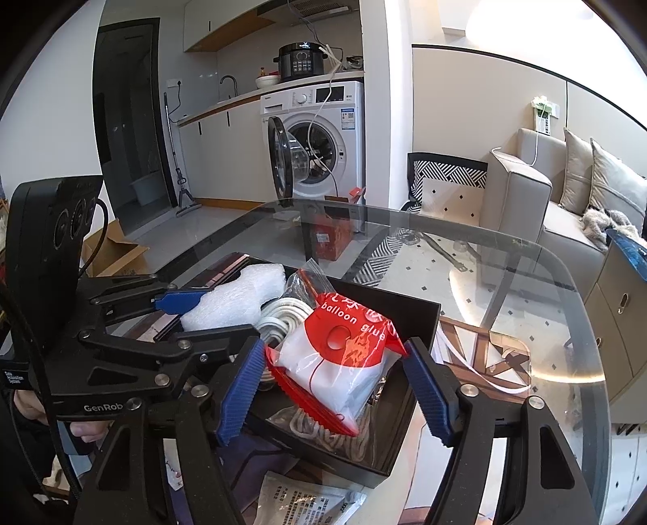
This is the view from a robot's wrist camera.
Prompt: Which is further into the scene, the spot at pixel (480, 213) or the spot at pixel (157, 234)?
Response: spot at pixel (157, 234)

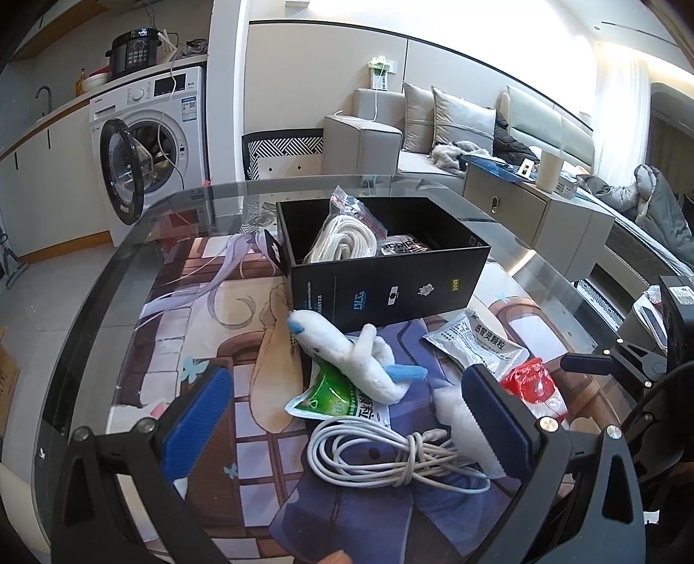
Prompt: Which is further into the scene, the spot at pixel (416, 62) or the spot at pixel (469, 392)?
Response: spot at pixel (416, 62)

